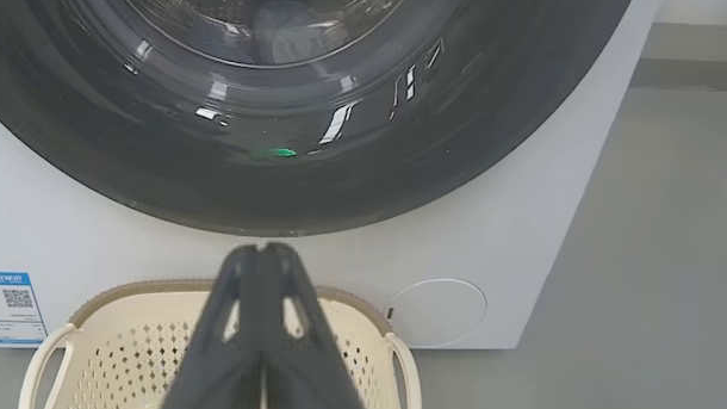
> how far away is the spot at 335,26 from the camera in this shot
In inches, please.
Close to 17.0 inches.
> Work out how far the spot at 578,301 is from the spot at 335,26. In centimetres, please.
About 50.2 centimetres.
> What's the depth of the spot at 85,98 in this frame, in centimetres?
That's 38.4 centimetres.
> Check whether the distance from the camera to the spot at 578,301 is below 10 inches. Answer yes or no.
no
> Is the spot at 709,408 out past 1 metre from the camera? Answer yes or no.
no
